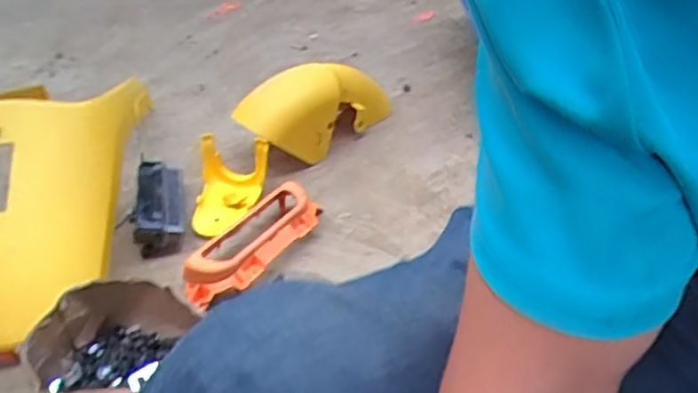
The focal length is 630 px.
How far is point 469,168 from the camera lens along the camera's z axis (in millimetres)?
1109

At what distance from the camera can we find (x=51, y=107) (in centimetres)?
93.1

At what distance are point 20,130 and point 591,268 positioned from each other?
2.992ft

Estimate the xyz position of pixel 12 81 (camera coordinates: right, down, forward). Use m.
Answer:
(-0.812, -0.278, 1.528)

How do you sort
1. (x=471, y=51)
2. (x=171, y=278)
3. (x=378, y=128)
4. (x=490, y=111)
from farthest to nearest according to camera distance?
(x=471, y=51) > (x=378, y=128) > (x=171, y=278) > (x=490, y=111)

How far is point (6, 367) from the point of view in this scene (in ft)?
2.596

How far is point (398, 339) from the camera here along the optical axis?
34.9 cm

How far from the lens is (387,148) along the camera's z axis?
116.8cm

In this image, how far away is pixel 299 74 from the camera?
1.153 metres

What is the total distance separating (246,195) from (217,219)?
0.066 metres

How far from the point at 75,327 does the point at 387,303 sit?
55.4 centimetres

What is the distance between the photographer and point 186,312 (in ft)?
2.567

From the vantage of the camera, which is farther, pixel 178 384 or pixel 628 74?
pixel 178 384

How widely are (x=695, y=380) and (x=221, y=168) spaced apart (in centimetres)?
85.5

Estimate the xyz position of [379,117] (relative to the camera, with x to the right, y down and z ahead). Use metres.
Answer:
(0.060, -0.155, 1.247)

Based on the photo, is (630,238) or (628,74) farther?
(630,238)

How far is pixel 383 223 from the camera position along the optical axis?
998 millimetres

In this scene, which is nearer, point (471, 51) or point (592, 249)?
point (592, 249)

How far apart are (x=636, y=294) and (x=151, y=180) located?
914 mm

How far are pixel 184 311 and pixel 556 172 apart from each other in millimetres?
644

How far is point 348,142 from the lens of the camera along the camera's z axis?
117.5 cm

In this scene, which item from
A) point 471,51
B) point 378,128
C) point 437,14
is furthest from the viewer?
point 437,14

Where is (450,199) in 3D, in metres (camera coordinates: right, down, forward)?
(0.166, 0.005, 1.034)
